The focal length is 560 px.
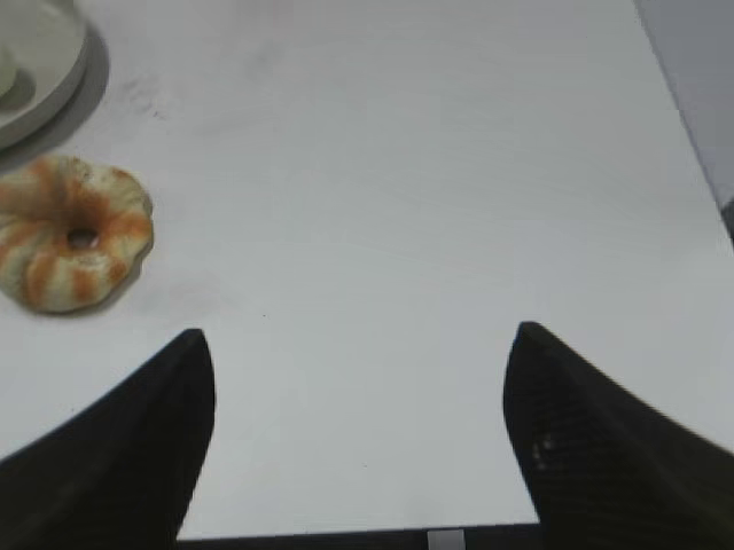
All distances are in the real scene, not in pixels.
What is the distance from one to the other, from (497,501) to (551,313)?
0.407ft

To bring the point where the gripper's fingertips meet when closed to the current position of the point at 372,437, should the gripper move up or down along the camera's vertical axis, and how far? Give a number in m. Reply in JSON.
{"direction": "down", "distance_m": 0.081}

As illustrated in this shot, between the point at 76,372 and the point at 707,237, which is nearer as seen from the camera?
the point at 76,372

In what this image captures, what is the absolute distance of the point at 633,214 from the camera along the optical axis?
1.353ft

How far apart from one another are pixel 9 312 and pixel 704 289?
1.499 feet

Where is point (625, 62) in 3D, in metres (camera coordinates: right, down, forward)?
(0.222, -0.167, 0.493)

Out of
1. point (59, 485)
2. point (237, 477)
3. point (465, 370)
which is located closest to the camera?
point (59, 485)

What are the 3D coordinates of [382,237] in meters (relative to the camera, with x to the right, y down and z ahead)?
(0.009, -0.012, 0.398)

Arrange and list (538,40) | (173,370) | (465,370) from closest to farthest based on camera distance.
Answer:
(173,370)
(465,370)
(538,40)

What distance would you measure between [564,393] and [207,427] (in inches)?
2.74

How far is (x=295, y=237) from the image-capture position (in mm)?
397

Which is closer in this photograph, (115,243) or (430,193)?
(115,243)

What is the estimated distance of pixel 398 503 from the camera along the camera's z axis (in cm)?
31.0

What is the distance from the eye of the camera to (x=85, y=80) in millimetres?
466

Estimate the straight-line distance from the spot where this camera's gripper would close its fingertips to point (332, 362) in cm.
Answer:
23.4

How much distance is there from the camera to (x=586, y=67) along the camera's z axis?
0.49 m

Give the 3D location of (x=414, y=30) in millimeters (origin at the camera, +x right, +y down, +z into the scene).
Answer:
(41, -201, 508)

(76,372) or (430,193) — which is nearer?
(76,372)

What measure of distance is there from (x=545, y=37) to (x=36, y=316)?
0.46 metres

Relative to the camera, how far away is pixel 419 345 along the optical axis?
35.8 cm

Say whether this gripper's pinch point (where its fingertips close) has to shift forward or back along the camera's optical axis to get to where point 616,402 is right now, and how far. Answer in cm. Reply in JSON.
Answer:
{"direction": "back", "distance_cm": 3.4}

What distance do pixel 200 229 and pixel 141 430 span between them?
328mm

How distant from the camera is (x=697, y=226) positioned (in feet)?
1.34

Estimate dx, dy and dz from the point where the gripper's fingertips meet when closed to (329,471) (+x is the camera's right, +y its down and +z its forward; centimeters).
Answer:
(-2.1, 9.7, 19.7)

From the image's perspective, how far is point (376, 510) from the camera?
308mm

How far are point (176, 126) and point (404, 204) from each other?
0.19 meters

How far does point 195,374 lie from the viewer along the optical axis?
0.11 metres
